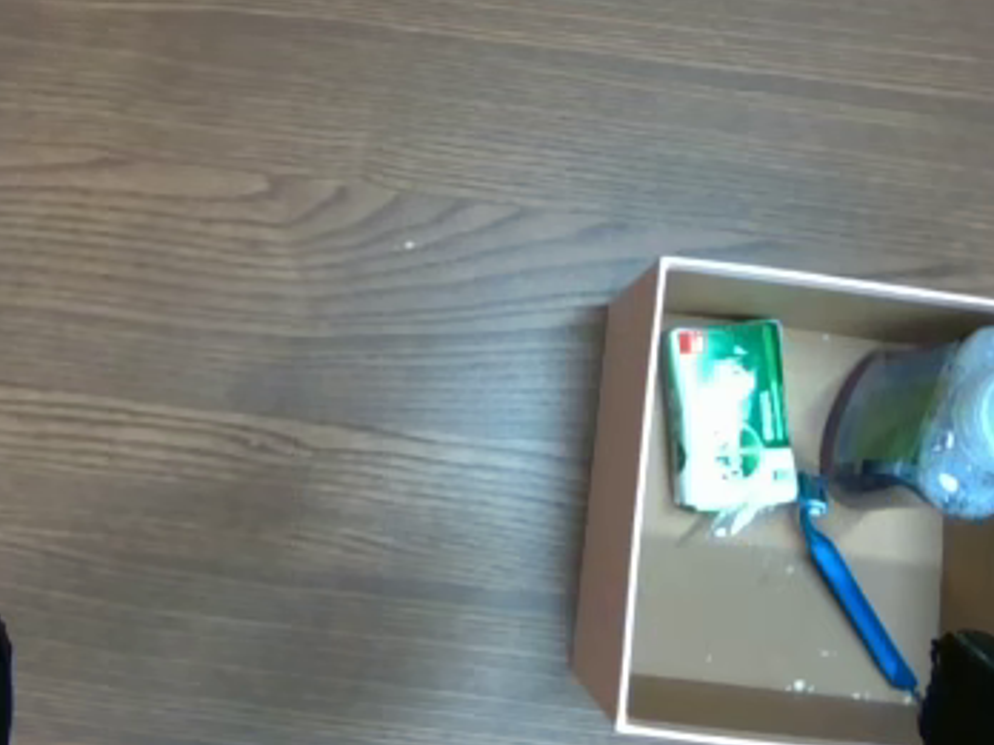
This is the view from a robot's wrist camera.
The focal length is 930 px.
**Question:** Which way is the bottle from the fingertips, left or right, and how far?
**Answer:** 7.5 in right, roughly.

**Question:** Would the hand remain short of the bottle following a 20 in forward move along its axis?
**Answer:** No.

